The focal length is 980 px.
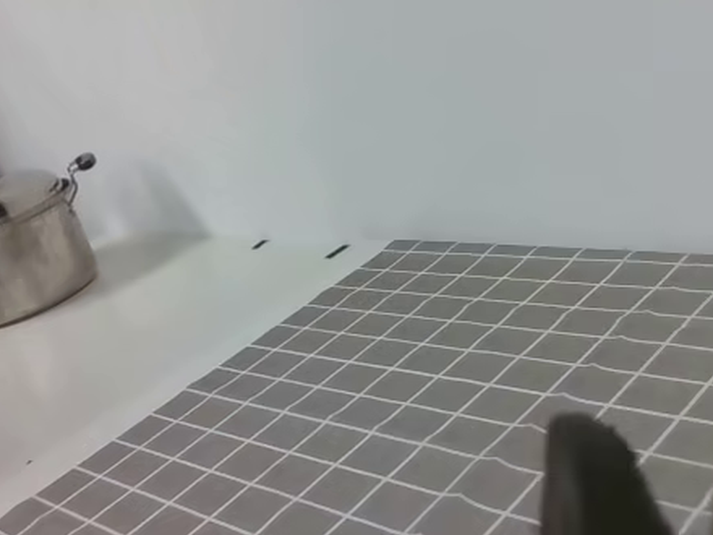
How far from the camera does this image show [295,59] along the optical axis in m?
1.021

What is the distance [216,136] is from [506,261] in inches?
17.27

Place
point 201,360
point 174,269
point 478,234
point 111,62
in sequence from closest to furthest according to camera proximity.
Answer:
point 201,360 → point 478,234 → point 174,269 → point 111,62

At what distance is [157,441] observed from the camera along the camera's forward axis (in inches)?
30.29

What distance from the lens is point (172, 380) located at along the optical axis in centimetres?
87.8

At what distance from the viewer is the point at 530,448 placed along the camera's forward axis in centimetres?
61.7

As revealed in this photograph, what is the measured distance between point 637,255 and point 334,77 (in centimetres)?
35.2

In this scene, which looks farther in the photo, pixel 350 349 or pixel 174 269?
pixel 174 269

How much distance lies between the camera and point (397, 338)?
0.821m

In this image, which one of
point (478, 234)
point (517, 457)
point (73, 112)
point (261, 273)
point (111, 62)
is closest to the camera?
point (517, 457)

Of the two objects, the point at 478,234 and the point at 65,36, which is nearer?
the point at 478,234

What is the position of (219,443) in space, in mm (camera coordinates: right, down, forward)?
(-103, 133, 738)

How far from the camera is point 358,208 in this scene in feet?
3.488

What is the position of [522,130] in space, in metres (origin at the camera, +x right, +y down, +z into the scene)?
(0.145, -0.119, 0.868)

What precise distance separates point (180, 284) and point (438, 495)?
1.950ft

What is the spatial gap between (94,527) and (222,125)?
598mm

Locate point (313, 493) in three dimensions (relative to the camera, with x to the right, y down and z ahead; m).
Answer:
(-0.028, 0.147, 0.638)

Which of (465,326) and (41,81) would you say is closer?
(465,326)

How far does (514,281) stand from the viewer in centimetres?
85.9

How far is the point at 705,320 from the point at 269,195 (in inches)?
23.18

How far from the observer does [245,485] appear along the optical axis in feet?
2.200

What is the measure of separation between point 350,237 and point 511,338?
14.40 inches

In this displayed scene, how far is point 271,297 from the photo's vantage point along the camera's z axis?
0.997m
